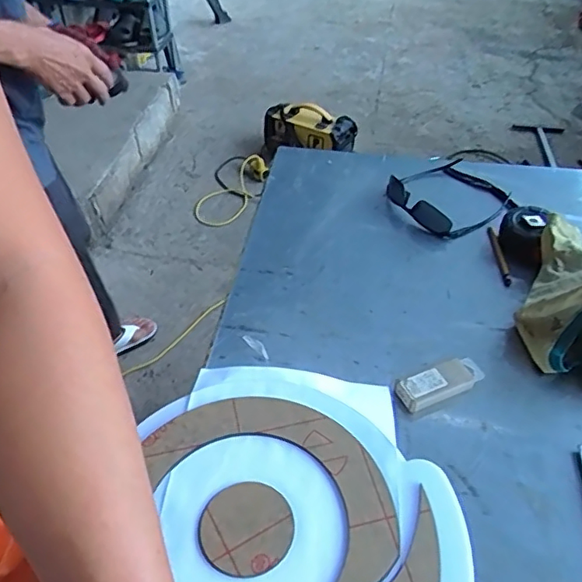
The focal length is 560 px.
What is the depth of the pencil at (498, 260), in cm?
76.1
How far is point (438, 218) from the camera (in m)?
0.82
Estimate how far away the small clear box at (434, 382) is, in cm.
60.2
